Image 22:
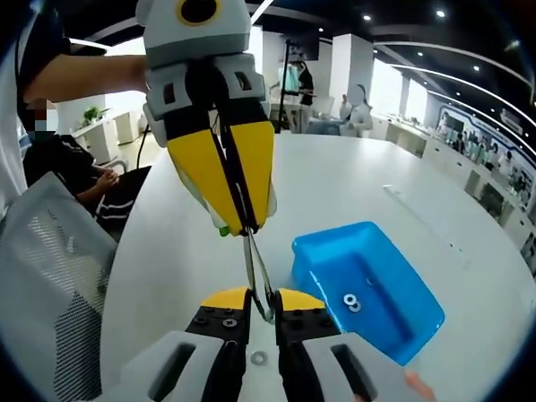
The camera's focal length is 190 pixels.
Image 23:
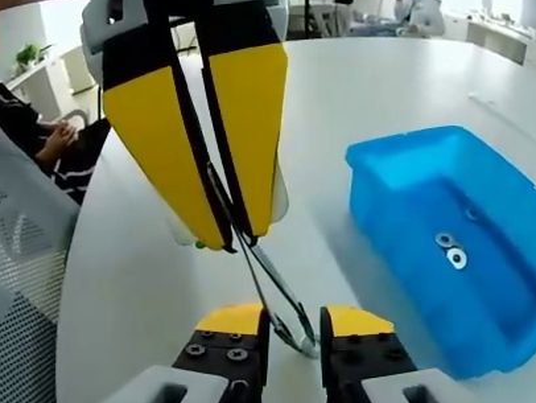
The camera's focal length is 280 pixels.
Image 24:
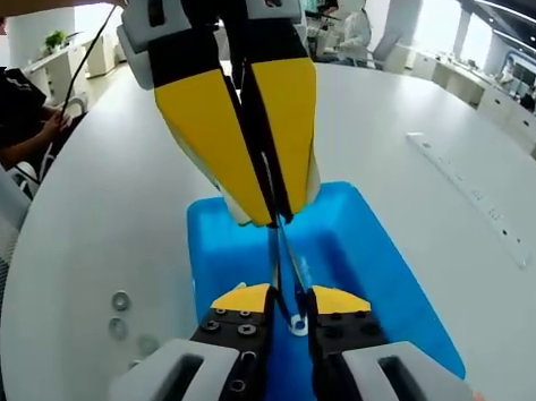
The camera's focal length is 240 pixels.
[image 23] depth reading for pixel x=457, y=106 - 33.1 cm
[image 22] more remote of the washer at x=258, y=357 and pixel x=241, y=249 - Pixel x=241, y=249
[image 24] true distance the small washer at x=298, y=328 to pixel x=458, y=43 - 575.8 cm
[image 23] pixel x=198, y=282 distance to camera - 17.6 cm
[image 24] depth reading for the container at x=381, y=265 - 14.3 cm
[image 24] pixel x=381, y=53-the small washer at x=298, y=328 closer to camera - The small washer at x=298, y=328
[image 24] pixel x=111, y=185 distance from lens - 22.8 cm
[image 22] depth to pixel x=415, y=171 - 57.9 cm
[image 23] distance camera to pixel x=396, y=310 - 14.6 cm
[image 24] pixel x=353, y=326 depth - 7.5 cm
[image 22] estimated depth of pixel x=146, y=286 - 17.5 cm
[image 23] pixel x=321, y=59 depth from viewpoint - 50.9 cm
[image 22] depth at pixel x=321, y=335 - 6.1 cm
